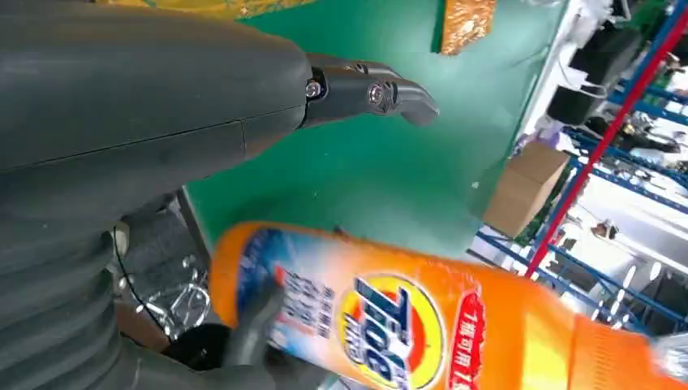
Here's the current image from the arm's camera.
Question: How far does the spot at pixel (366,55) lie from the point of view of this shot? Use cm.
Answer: 33.2

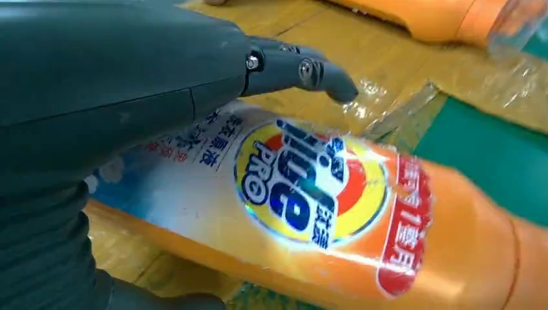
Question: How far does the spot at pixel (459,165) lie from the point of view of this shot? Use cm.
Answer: 17.8

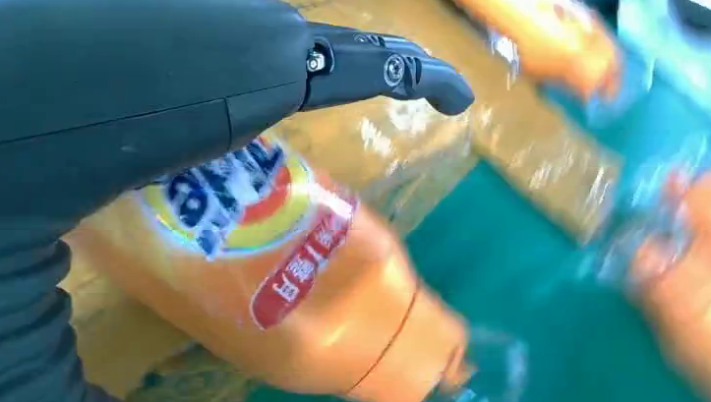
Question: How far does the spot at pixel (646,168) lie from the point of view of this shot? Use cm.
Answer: 38.1

